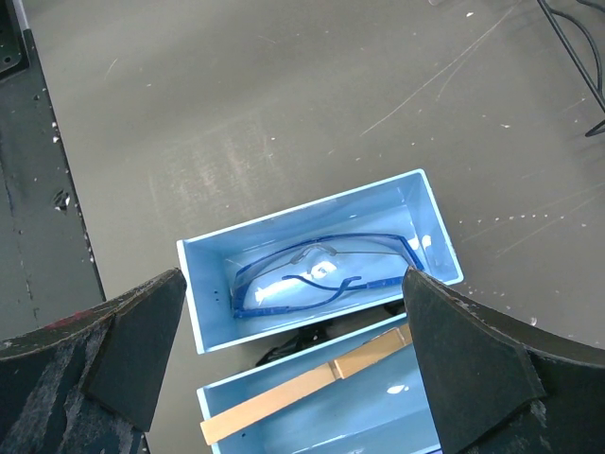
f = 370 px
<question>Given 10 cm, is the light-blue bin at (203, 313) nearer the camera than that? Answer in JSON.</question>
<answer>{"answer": false}</answer>
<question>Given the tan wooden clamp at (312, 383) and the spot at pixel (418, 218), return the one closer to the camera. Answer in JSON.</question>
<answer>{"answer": "tan wooden clamp at (312, 383)"}</answer>
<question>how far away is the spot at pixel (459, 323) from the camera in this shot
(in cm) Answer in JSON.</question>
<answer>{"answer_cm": 9.9}</answer>
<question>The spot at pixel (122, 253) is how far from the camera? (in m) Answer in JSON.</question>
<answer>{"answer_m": 0.329}</answer>
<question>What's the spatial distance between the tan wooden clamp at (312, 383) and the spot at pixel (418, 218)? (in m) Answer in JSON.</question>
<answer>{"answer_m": 0.137}</answer>
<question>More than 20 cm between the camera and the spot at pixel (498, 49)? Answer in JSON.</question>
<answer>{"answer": true}</answer>
